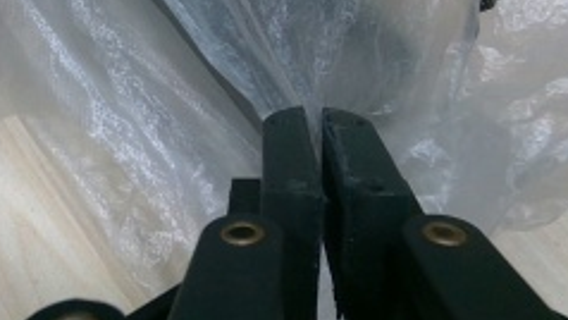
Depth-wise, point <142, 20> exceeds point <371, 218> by 9.9 centimeters.
